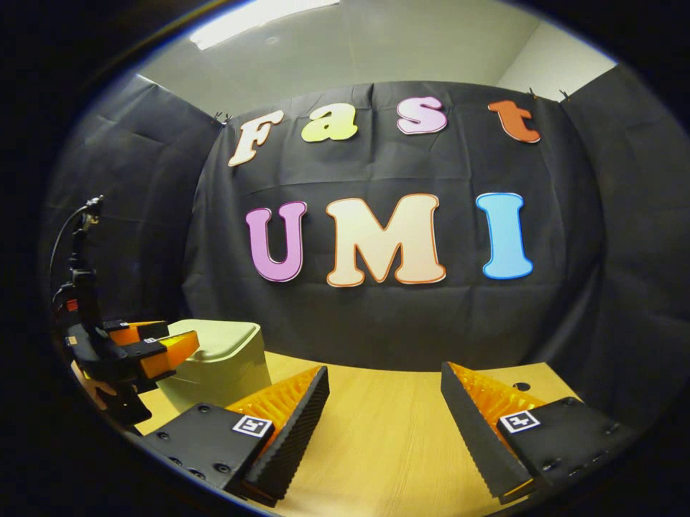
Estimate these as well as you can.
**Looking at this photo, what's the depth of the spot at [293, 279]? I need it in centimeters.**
Its depth is about 81.0 cm.

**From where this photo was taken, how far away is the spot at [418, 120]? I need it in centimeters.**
I'd say 72.0 cm.

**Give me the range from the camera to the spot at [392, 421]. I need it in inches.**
Roughly 16.6 in from the viewpoint.

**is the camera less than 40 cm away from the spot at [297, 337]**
no

